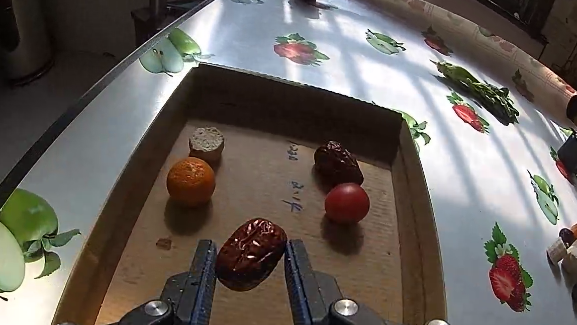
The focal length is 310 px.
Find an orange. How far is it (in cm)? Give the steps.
Pixel: (192, 179)
Opposite edges: (166, 181), (215, 181)
Size in the image = 215 − 166 = 49 px
Physical size ≈ 3.3 cm
Distance = focal length × physical size / size in the image = 310 × 3.3 / 49 = 20.9 cm
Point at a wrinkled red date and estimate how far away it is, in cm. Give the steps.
Pixel: (253, 249)
Opposite edges: (224, 284), (276, 224)
Size in the image = √((276 − 224)² + (284 − 224)²) = 79 px
Physical size ≈ 3.1 cm
Distance = focal length × physical size / size in the image = 310 × 3.1 / 79 = 12.2 cm
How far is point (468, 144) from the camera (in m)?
0.32
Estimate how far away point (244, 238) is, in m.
0.12
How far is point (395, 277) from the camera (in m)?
0.20
